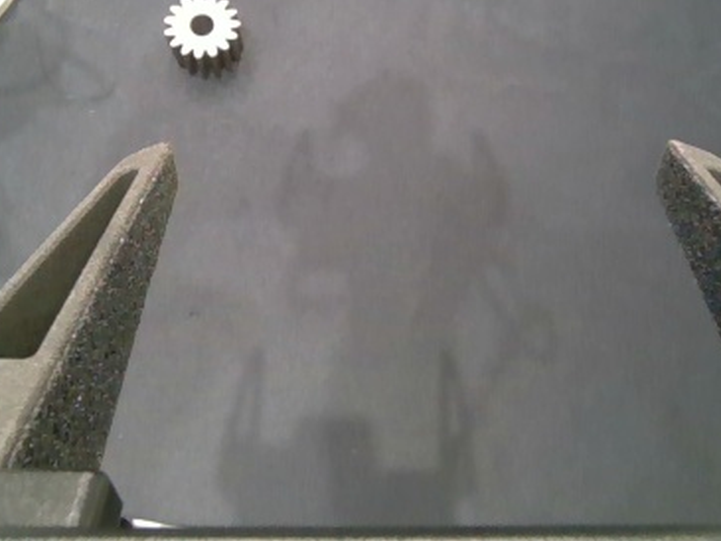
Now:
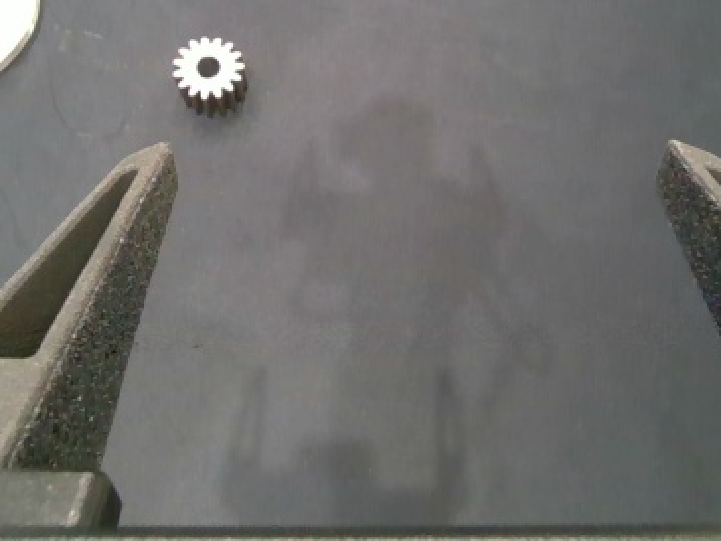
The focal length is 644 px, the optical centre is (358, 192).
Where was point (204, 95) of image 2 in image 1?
[198, 55]
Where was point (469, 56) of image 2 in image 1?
[473, 14]
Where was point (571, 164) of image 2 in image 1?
[579, 126]
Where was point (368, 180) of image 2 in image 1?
[369, 143]
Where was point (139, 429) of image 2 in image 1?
[134, 398]
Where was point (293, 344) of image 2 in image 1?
[292, 311]
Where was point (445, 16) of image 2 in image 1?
out of view
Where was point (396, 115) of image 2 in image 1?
[397, 76]
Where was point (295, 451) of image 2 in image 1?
[295, 420]
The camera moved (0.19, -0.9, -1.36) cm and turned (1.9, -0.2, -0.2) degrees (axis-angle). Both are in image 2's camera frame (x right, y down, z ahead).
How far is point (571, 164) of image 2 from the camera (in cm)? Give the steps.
Match in image 1: (579, 126)
Lens distortion: small
Corrected for the turn = (579, 126) rotated by (-1.9, 0.2, 0.2) degrees = (581, 148)
Shift in y = 148 - 164 = -16 px
Pixels from centre = 148 - 192 = -44 px
Depth = (focal length × move down - pixels from centre × move ahead) / shift = (644 × (-0.9) - (-44) × (-1.36)) / (-16) = (-579.6 - 59.84) / (-16) = -639.44 / (-16) = 40.0 cm
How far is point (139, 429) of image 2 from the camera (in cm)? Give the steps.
Match in image 1: (134, 398)
Lens distortion: small
Corrected for the turn = (134, 398) rotated by (-1.9, 0.2, 0.2) degrees = (133, 421)
Shift in y = 421 - 429 = -8 px, too small to triangulate
Depth by eye ≈ 34.3 cm
